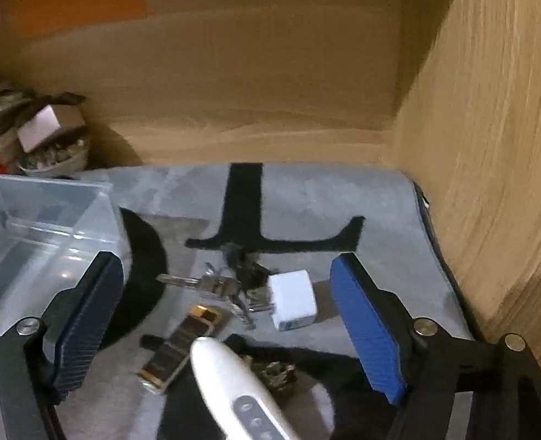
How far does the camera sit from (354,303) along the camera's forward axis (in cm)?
9.9

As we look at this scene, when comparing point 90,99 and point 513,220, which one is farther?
point 90,99

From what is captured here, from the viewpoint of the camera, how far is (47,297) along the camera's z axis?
25.3cm

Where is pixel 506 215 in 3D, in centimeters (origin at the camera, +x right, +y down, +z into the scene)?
(16.9, 0.4, 19.9)

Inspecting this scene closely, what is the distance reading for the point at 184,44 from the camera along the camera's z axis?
36.7 cm

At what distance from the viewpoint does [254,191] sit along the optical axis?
384 mm

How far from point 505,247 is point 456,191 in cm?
8.6

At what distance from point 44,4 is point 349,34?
41.2 cm

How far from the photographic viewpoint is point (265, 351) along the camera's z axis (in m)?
0.234

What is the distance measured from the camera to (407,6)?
1.030 feet

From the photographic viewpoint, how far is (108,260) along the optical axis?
0.322 ft

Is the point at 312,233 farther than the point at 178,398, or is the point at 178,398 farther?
the point at 312,233

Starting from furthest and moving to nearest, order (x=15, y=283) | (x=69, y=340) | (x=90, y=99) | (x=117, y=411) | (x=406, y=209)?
(x=90, y=99), (x=406, y=209), (x=15, y=283), (x=117, y=411), (x=69, y=340)

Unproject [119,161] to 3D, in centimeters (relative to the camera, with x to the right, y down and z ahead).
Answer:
(-22.3, -8.4, 46.0)

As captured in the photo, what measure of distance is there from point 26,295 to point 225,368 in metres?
0.207

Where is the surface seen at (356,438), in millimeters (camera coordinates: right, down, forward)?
(58, 138, 177)

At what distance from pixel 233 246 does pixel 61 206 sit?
0.559 feet

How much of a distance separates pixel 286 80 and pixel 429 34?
0.188 meters

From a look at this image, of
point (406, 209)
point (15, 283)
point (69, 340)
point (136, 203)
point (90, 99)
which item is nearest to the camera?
point (69, 340)

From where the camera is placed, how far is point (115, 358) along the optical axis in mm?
219

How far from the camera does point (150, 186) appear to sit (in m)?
0.385

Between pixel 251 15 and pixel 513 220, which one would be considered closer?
pixel 513 220

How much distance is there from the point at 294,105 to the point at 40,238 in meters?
0.346
